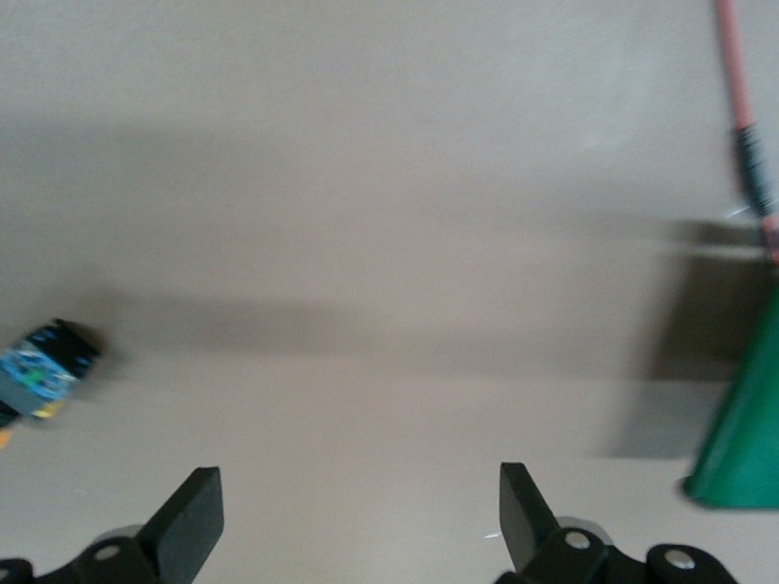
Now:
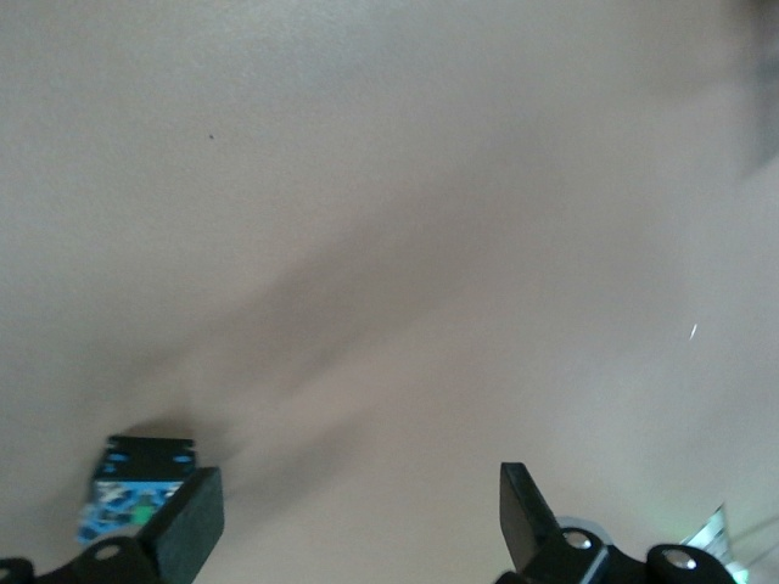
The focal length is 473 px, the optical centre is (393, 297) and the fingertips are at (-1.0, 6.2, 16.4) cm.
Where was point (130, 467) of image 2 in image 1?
[51, 346]
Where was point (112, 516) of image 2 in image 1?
[19, 364]
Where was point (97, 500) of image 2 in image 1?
[16, 350]
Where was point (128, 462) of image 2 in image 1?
[53, 342]
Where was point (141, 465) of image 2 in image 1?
[57, 349]
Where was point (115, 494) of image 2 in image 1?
[29, 354]
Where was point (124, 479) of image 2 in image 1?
[41, 350]
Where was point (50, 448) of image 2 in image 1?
[18, 302]
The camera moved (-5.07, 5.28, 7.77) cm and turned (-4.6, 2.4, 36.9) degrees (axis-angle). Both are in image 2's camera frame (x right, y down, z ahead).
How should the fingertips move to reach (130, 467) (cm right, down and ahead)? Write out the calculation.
Match in image 1: (51, 346)
Lens distortion: small
With the camera's turn undone = (51, 346) rotated by (4.6, -2.4, -36.9) degrees = (117, 514)
Shift in y = 514 - 467 = 47 px
Pixels from centre = 514 - 297 = 217 px
Depth = (focal length × move down - pixels from centre × move ahead) / shift = (473 × 5.28 - 217 × 7.77) / 47 = (2497.44 - 1686.09) / 47 = 811.35 / 47 = 17.3 cm
Right of the camera ≈ -9.8 cm
Down from the camera ≈ 6.3 cm
From the fingertips = (right, down, depth) - fingertips = (-9.8, 6.3, 17.3) - (-1.0, 6.2, 16.4) = (-8.8, 0.1, 0.9) cm
Between the fingers? no
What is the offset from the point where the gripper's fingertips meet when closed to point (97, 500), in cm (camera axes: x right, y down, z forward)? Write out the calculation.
Match in image 1: (16, 350)
Lens distortion: small
With the camera's turn undone = (16, 350) rotated by (4.6, -2.4, -36.9) degrees = (92, 538)
Shift in y = 538 - 500 = 38 px
Pixels from centre = 538 - 297 = 241 px
Depth = (focal length × move down - pixels from centre × move ahead) / shift = (473 × 5.28 - 241 × 7.77) / 38 = (2497.44 - 1872.57) / 38 = 624.87 / 38 = 16.4 cm
Right of the camera = (x - centre x) × depth / focal length = (97 - 393) × 16.4 / 473 = -10.3 cm
Down from the camera = (y - centre y) × depth / focal length = (500 - 297) × 16.4 / 473 = 7.0 cm
From the fingertips = (right, down, depth) - fingertips = (-10.3, 7.0, 16.4) - (-1.0, 6.2, 16.4) = (-9.3, 0.8, 0.0) cm
Between the fingers? no
